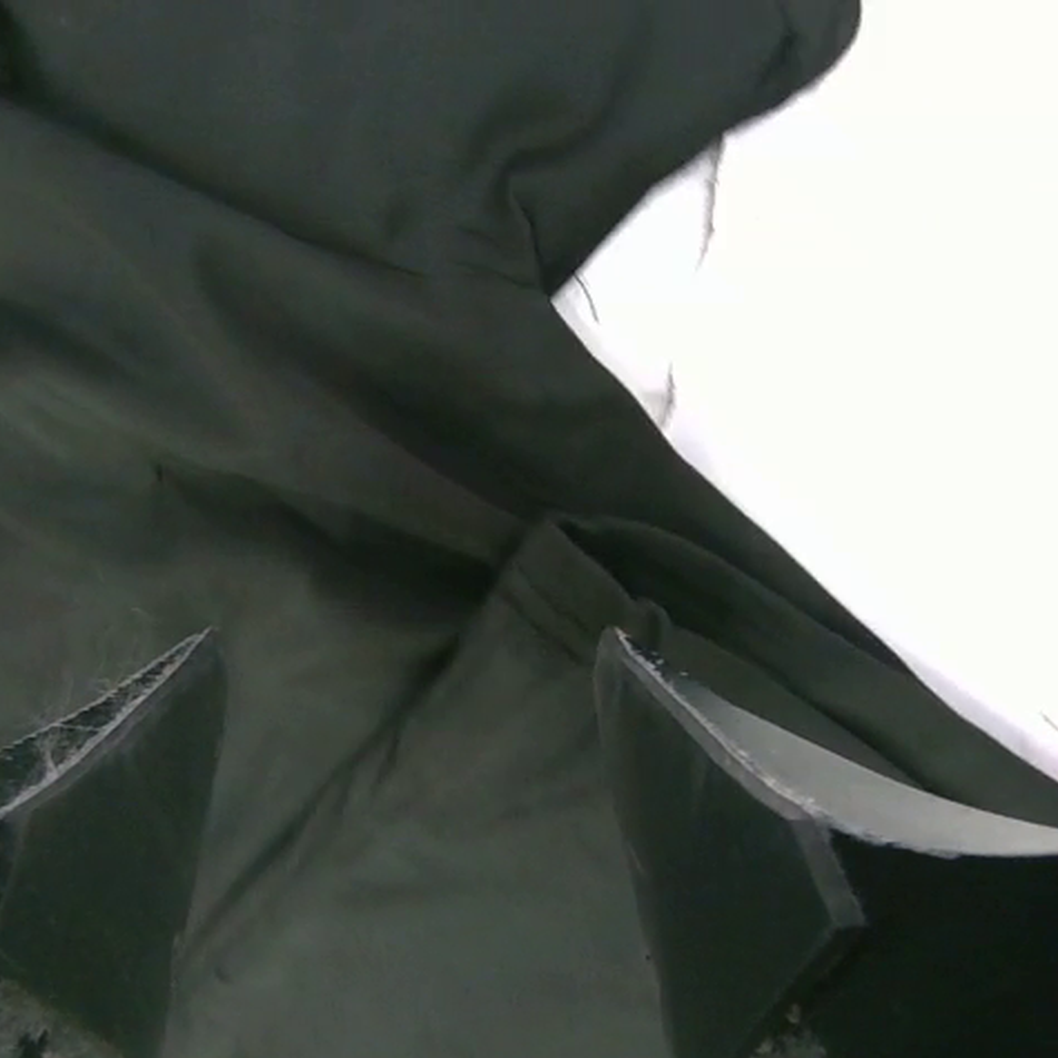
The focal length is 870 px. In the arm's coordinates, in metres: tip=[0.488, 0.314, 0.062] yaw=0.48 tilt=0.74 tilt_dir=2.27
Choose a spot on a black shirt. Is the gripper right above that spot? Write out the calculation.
Black shirt: at (157, 446)
Where the gripper would land: (447, 604)
Error right in the image ≈ -0.066 m
Error up in the image ≈ 0.034 m
Image right, in the arm's axes = (cos(yaw), sin(yaw)) = (cos(0.48), sin(0.48)) = (0.887, 0.462)
Image up, in the arm's axes = (-sin(yaw), cos(yaw)) = (-0.462, 0.887)
Move = error right · image right + error up · image up = -0.066 · (0.887, 0.462) + 0.034 · (-0.462, 0.887) = (-0.074, 0.000) m
New position = tip + move = (0.488, 0.314) + (-0.074, 0.000) = (0.414, 0.314) m
Length of the move = √((-0.074)² + 0.000²) = 0.074 m
Lined up (within 0.02 m)? 0.074 ≥ 0.02, so no
